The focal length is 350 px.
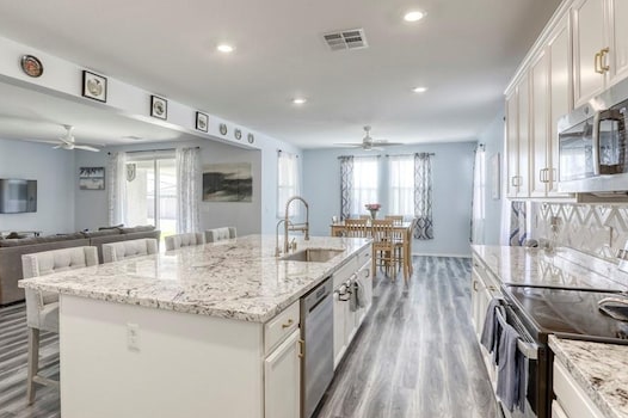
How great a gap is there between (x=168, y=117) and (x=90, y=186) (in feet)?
17.7

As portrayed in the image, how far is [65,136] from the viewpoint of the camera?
6.49 meters

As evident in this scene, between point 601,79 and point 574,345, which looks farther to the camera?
point 601,79

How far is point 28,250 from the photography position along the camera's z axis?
172 inches

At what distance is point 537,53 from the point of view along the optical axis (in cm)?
237

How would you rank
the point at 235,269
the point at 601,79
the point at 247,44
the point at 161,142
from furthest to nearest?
the point at 161,142
the point at 247,44
the point at 235,269
the point at 601,79

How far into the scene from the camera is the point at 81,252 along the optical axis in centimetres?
258

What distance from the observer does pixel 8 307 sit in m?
4.21

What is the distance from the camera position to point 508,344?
5.12 ft

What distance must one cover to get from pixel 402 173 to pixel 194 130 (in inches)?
199

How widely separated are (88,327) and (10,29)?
89.6 inches

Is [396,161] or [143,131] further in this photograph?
[396,161]

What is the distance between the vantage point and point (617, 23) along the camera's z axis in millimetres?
1417

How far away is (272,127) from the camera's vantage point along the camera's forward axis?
19.9 feet

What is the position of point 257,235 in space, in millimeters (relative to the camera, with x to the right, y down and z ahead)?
(-696, 321, 4259)

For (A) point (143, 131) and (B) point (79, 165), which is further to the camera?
(B) point (79, 165)

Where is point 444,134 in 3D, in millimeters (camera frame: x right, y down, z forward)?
(2521, -1454, 6797)

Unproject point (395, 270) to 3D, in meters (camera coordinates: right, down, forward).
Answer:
(1.37, 1.03, 6.00)

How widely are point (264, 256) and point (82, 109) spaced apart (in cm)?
381

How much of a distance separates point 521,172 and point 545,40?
988 millimetres

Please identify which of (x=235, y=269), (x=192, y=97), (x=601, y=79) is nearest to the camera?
(x=601, y=79)

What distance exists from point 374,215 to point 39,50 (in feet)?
16.7

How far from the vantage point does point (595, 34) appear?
1607 millimetres
